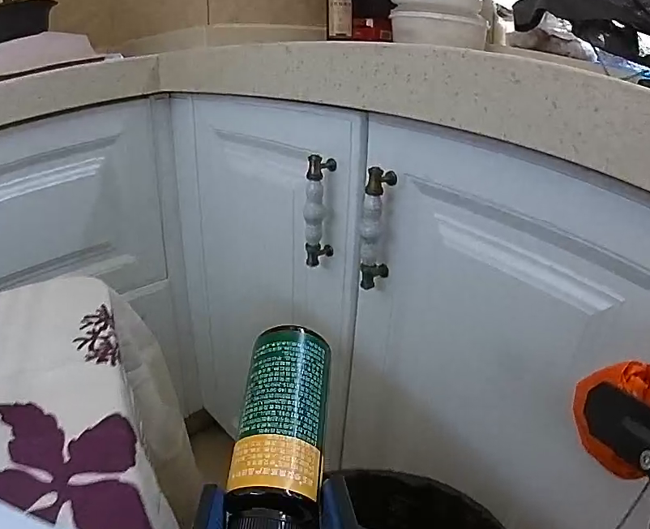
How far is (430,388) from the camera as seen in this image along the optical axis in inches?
18.58

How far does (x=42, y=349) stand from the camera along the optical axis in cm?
28.0

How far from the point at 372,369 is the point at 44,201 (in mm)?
508

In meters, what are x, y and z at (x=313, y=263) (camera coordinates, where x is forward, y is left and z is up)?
(0.517, 0.012, 0.001)

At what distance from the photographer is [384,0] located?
839 mm

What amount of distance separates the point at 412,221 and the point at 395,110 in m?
0.104

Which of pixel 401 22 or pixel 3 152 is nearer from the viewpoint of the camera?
pixel 3 152

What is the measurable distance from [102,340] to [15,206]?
1.464ft

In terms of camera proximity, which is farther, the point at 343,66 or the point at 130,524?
the point at 343,66

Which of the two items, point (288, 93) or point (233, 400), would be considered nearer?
point (288, 93)

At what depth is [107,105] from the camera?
65.2 cm

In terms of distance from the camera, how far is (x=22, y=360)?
267mm

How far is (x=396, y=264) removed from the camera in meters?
0.469

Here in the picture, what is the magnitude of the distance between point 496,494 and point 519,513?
0.031 metres

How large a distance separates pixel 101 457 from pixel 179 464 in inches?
12.45

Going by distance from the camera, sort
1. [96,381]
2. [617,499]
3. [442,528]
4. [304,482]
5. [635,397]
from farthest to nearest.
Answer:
1. [442,528]
2. [617,499]
3. [96,381]
4. [635,397]
5. [304,482]

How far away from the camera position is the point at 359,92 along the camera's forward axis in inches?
16.14

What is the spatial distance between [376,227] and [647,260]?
0.237m

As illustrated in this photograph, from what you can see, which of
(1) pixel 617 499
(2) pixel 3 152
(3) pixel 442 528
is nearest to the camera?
(1) pixel 617 499

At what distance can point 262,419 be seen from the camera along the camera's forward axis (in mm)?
117

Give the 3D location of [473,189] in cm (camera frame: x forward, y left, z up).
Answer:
(38.4, -11.8, 6.3)

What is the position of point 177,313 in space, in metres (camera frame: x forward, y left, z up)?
(0.864, 0.263, -0.084)

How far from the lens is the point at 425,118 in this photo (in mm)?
366
